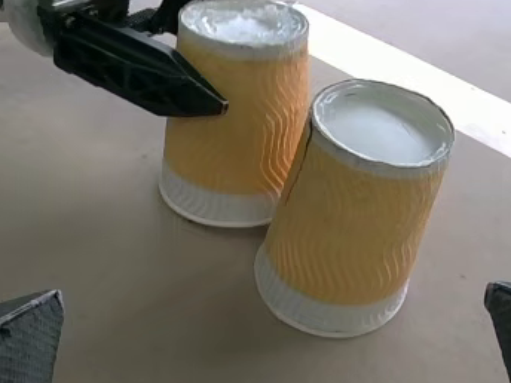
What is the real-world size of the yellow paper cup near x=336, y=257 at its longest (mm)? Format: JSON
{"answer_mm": 103}
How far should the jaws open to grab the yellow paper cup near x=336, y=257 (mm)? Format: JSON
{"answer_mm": 55}
